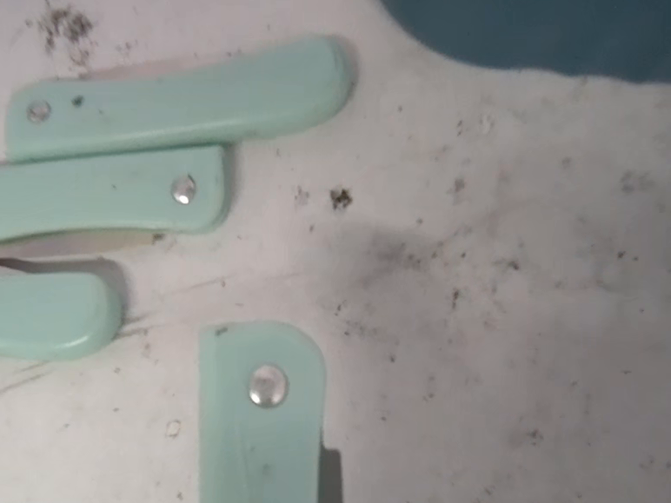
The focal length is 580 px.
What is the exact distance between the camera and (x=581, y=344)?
5.89 inches

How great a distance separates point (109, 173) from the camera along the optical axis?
0.159 meters

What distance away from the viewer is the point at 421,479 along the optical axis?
0.460 ft

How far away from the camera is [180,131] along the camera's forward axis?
0.161m

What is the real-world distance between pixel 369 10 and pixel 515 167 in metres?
0.058

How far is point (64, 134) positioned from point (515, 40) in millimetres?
120

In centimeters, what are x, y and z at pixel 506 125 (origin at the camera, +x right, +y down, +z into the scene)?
(4.3, -2.9, 16.7)

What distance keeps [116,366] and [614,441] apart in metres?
0.126

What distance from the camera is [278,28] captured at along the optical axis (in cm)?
17.8

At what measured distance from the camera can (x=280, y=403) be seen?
0.094 meters

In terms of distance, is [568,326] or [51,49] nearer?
[568,326]

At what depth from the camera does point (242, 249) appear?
0.520ft

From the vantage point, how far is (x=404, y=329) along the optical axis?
0.151 metres

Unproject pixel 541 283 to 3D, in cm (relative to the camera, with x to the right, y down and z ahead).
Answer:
(5.0, 0.9, 15.4)

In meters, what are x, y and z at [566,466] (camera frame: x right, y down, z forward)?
(0.054, 0.048, 0.141)

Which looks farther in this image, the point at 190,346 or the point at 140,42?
the point at 140,42

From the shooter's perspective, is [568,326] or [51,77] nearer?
[568,326]

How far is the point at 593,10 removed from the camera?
14.1cm

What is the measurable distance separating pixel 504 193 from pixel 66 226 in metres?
0.118

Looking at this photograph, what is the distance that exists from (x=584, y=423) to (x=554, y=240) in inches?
1.69

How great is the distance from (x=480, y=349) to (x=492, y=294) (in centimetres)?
1.4
